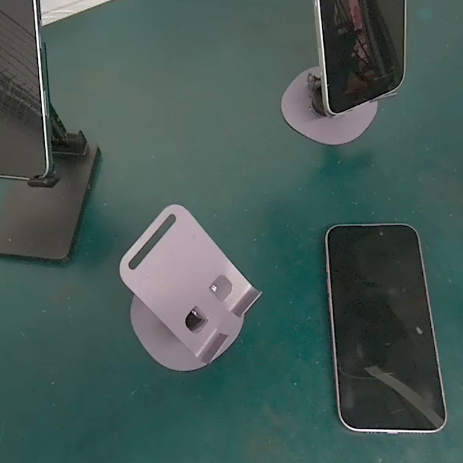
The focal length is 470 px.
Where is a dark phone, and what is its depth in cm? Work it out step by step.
Location: (386, 360)
Edge pixels: (375, 224), (393, 431)
Size in the image = √((393 - 375)² + (431 - 224)²) = 208 px
True size ≈ 14.7 cm
Distance from the camera = focal length · true size / size in the image = 470 · 14.7 / 208 = 33.2 cm
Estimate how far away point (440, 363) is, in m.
0.335
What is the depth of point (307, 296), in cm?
36.3
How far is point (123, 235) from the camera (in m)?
0.399
